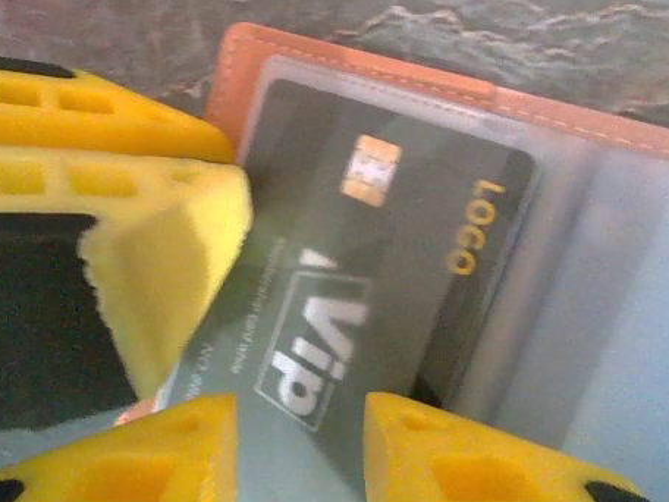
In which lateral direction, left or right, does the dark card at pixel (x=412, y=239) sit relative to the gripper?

right

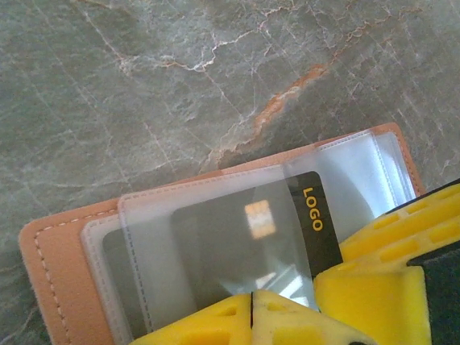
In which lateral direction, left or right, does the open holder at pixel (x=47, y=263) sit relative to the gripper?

left

